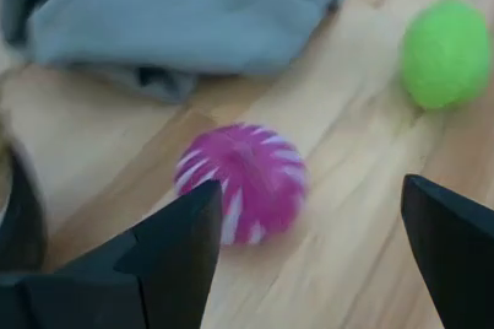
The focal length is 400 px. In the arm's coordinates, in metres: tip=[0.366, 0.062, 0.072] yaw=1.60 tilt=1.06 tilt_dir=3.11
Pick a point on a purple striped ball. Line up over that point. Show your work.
Purple striped ball: pixel (243, 179)
Where the gripper would land: (280, 287)
Error right in the image ≈ -0.019 m
Error up in the image ≈ 0.027 m
Image right, in the arm's axes = (cos(yaw), sin(yaw)) = (cos(1.60), sin(1.60)) = (-0.029, 1.000)
Image up, in the arm's axes = (-sin(yaw), cos(yaw)) = (-1.000, -0.029)
Move = error right · image right + error up · image up = -0.019 · (-0.029, 1.000) + 0.027 · (-1.000, -0.029) = (-0.026, -0.020) m
Target = tip + move = (0.366, 0.062) + (-0.026, -0.020) = (0.340, 0.042) m
Length of the move = √((-0.026)² + (-0.020)²) = 0.033 m
Already lined up (within 0.02 m)? 0.033 ≥ 0.02, so no
